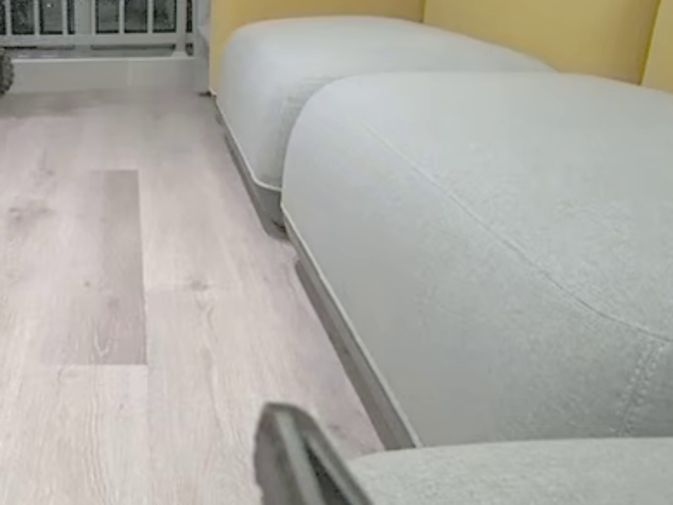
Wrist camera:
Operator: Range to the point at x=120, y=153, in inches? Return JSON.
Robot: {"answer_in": 98.1}
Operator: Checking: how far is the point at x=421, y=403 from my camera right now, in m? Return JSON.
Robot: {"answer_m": 0.901}
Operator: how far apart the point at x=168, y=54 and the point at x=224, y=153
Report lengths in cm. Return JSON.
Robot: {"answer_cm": 152.5}
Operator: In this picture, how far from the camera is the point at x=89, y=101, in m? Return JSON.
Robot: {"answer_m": 3.263}
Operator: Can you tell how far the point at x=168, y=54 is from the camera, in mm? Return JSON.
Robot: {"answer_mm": 3868}
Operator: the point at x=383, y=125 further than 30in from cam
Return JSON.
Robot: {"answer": true}
